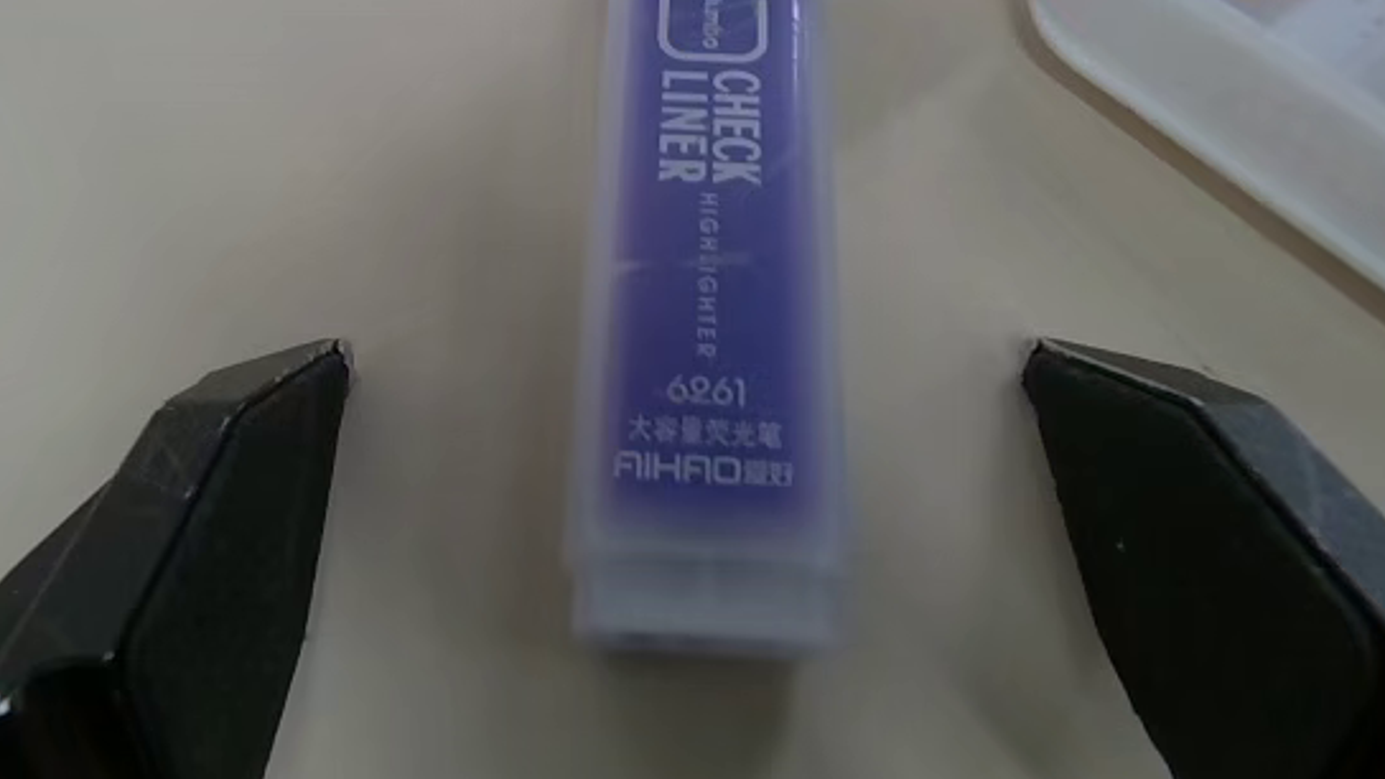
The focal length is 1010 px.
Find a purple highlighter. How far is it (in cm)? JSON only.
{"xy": [706, 512], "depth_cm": 8.1}
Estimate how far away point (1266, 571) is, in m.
0.07
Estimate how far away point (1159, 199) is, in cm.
11.3
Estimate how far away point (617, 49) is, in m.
0.10
